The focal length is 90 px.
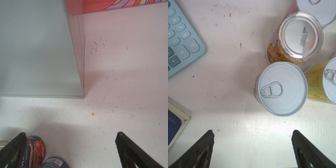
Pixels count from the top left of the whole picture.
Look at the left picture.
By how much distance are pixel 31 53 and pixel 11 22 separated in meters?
0.036

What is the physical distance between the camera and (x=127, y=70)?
0.299 metres

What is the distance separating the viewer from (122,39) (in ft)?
1.117

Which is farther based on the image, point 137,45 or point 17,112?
point 137,45

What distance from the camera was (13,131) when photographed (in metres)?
0.249

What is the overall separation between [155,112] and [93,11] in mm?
401

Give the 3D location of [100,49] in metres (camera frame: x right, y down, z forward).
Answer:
(0.052, -0.111, 0.332)

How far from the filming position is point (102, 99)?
0.271 m

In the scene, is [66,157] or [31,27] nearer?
[31,27]

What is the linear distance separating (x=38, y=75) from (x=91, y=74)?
7.14 inches

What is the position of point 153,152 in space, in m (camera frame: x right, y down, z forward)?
(0.148, 0.138, 0.228)

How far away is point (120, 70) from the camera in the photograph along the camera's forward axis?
300 millimetres

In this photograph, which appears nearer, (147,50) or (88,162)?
(88,162)

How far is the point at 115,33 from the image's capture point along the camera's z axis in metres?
0.353

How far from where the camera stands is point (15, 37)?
3.03 inches

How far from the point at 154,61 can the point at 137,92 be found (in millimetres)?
107

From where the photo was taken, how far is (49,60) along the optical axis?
0.109 m

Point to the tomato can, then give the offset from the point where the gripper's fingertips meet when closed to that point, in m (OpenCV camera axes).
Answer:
(35, 146), offset (-0.093, 0.080, 0.102)
